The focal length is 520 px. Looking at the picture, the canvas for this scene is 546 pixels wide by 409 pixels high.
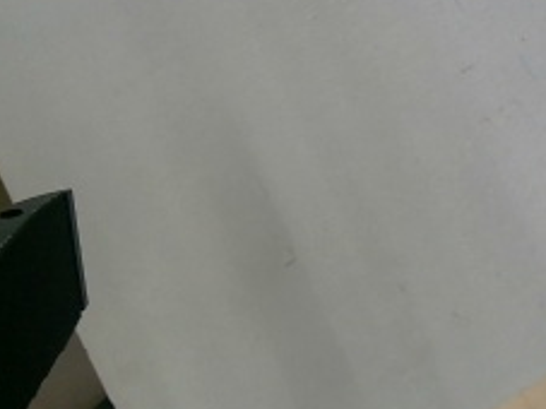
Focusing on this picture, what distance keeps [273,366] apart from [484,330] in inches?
3.99

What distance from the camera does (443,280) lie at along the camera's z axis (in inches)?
9.88

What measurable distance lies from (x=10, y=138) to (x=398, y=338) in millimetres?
205

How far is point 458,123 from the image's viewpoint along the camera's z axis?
10.11 inches

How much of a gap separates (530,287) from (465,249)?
0.119ft

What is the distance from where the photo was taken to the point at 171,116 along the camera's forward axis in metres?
0.250

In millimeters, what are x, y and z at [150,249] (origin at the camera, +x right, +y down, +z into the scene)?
(-57, 20, 245)

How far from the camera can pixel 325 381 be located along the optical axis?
0.245 meters

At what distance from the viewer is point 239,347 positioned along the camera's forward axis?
0.244 metres

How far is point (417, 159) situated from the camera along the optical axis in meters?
0.254

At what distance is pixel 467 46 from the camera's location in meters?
0.260

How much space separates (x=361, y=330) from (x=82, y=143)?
0.519 ft

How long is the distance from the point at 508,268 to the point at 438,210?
0.142 ft

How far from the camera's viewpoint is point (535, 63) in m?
0.261

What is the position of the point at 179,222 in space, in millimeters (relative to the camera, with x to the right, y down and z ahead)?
(-44, 8, 246)

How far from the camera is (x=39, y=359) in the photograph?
0.085 metres

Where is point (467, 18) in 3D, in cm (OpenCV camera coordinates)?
(9.9, -9.5, 26.1)

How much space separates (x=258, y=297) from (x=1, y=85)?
0.522 ft
